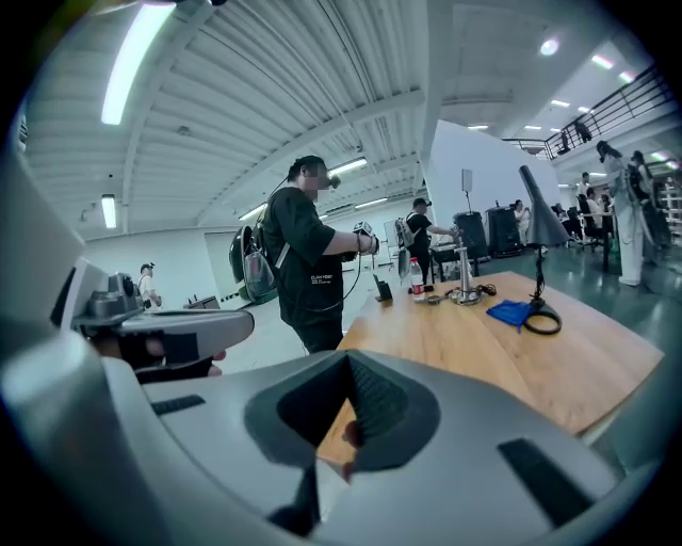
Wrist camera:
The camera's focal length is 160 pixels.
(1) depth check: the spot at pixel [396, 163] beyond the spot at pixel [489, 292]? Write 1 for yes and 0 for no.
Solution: 1
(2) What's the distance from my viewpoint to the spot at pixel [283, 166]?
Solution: 2573 mm
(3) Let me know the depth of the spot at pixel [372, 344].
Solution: 537 mm
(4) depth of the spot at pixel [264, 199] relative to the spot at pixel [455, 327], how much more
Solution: 3187 mm
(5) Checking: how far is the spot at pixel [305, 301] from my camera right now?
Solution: 750 mm
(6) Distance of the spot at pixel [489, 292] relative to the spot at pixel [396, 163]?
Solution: 3718 mm
